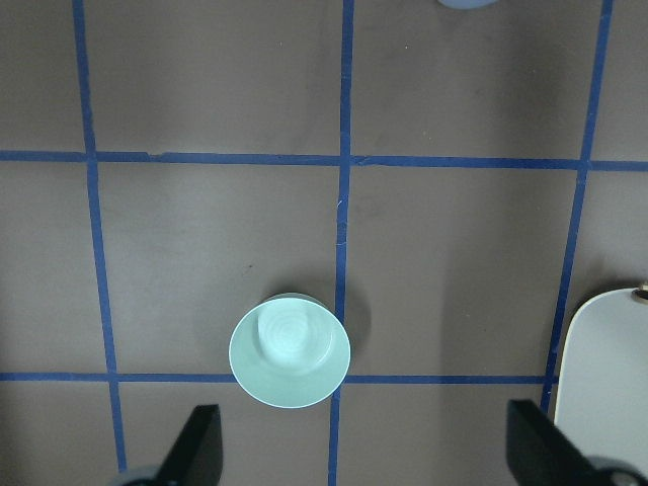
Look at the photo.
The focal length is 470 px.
What's the depth to pixel (511, 452)?
(a) 14.2 cm
(b) 7.3 cm
(a)

How far is pixel (512, 285) located from pixel (511, 452)?
(a) 153.5 cm
(b) 96.0 cm
(c) 37.5 cm
(d) 60.0 cm
(c)

Is the gap between the camera and pixel (1, 106) smaller than 90 cm?
(a) Yes
(b) No
(a)

Is pixel (171, 138) farther from the camera than pixel (265, 425), or is it the other way around?
(a) pixel (171, 138)
(b) pixel (265, 425)
(b)

